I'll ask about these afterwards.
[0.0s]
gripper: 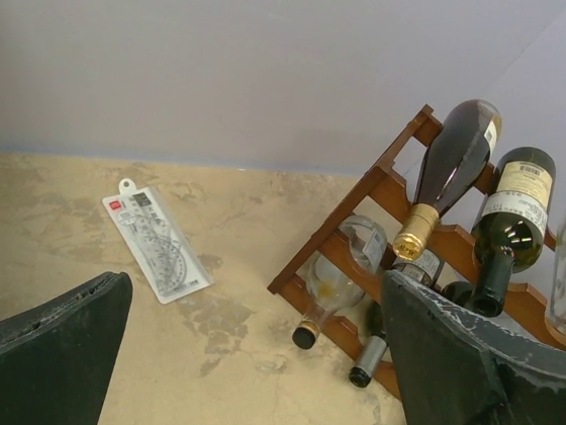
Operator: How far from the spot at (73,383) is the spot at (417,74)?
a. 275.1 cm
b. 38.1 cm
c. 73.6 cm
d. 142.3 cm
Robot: c
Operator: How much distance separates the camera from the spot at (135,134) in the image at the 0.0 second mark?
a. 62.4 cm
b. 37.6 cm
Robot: a
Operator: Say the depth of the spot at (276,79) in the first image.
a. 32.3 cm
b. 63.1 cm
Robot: b
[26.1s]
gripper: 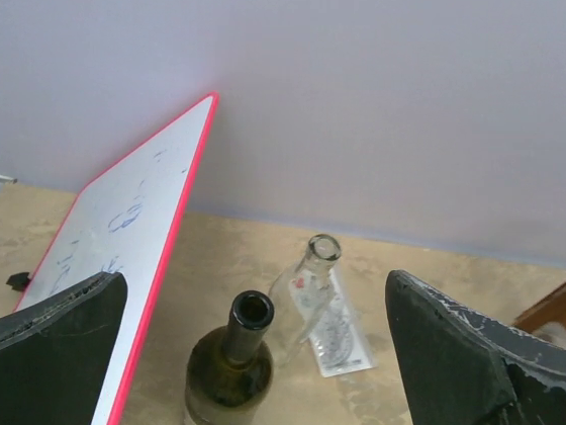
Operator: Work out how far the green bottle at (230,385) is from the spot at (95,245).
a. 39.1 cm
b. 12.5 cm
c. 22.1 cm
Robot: c
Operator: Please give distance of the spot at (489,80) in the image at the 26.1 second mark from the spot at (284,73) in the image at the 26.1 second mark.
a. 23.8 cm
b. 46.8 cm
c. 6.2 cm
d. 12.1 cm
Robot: a
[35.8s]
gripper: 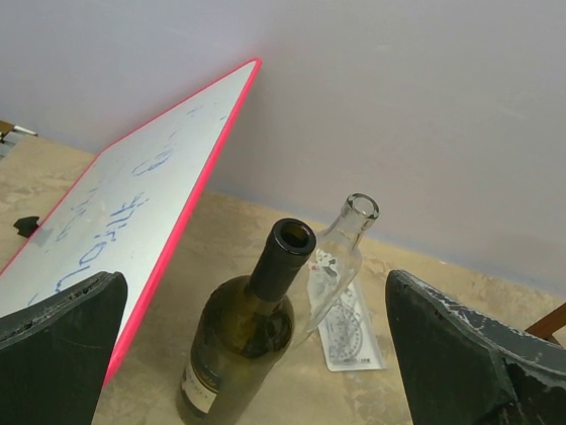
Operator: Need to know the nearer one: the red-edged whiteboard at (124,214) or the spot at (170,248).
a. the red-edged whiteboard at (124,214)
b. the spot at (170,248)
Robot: b
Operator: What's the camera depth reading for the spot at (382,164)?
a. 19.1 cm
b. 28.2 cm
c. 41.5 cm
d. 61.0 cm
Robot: d
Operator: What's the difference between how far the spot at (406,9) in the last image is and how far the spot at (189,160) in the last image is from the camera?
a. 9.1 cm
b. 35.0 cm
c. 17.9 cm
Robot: a
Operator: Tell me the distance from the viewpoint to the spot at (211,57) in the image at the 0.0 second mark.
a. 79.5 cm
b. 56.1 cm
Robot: b
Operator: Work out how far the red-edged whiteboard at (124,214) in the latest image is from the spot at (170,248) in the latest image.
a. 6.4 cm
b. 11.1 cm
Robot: b
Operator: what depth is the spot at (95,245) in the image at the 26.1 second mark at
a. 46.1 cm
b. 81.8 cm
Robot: a
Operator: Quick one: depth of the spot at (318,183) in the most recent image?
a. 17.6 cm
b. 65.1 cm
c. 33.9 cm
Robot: b
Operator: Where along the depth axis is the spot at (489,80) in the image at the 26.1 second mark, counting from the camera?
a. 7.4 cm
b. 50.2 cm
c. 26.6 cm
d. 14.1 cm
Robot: b
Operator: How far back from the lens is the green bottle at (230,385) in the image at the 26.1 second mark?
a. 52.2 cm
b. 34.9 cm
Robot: b
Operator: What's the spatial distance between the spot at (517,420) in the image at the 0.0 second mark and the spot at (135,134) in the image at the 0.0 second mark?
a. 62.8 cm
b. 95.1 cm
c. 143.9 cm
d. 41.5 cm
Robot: a
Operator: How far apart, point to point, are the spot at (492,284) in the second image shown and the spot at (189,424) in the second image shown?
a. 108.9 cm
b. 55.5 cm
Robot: b
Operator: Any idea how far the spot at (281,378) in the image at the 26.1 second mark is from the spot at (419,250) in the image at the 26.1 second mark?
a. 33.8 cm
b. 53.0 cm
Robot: a
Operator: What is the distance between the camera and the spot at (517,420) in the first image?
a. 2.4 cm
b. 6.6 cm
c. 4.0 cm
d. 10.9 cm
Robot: b
